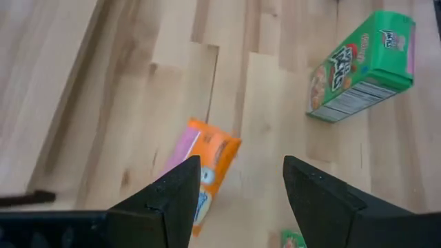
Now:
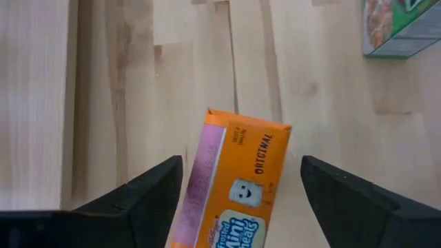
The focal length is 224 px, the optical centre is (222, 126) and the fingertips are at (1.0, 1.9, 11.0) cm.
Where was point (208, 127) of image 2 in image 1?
[190, 129]
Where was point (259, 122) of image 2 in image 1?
[222, 132]
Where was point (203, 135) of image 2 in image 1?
[186, 133]
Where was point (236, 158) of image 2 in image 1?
[203, 152]
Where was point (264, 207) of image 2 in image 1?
[214, 185]
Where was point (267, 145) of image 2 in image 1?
[223, 147]
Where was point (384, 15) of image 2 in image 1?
[320, 89]
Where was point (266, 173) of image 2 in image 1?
[219, 165]
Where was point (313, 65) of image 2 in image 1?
[270, 112]
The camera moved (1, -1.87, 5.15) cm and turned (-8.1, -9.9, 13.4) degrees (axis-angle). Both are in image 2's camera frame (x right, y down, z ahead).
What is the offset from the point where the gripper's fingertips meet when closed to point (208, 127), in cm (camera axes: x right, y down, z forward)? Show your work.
In image 1: (190, 129)
Lens distortion: small
Without the rotation = (190, 129) rotated by (8.1, 9.9, -13.4) degrees = (226, 100)
Disparity in y = 100 - 127 = -27 px
Pixels from centre = 100 - 126 = -26 px
Depth = (focal length * move down - pixels from centre * move ahead) / disparity = (224 * (-1.87) - (-26) * 5.15) / (-27) = (-418.88 - (-133.9)) / (-27) = -284.98 / (-27) = 10.6 cm
Right of the camera = (x - centre x) * depth / focal length = (208 - 222) * 10.6 / 224 = -0.7 cm
Down from the camera = (y - centre y) * depth / focal length = (127 - 126) * 10.6 / 224 = 0.0 cm
From the fingertips = (right, down, depth) - fingertips = (-0.7, 0.0, 10.6) - (1.0, 1.9, 11.0) = (-1.7, -1.9, -0.4) cm
Between the fingers? no
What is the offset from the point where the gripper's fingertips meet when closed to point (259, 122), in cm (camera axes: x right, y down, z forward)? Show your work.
In image 1: (222, 132)
Lens distortion: small
Without the rotation = (222, 132) rotated by (8.1, 9.9, -13.4) degrees = (259, 96)
Disparity in y = 96 - 122 = -26 px
Pixels from centre = 96 - 126 = -30 px
Depth = (focal length * move down - pixels from centre * move ahead) / disparity = (224 * (-1.87) - (-30) * 5.15) / (-26) = (-418.88 - (-154.5)) / (-26) = -264.38 / (-26) = 10.2 cm
Right of the camera = (x - centre x) * depth / focal length = (259 - 222) * 10.2 / 224 = 1.7 cm
Down from the camera = (y - centre y) * depth / focal length = (122 - 126) * 10.2 / 224 = -0.2 cm
From the fingertips = (right, down, depth) - fingertips = (1.7, -0.2, 10.2) - (1.0, 1.9, 11.0) = (0.7, -2.1, -0.8) cm
Between the fingers? no
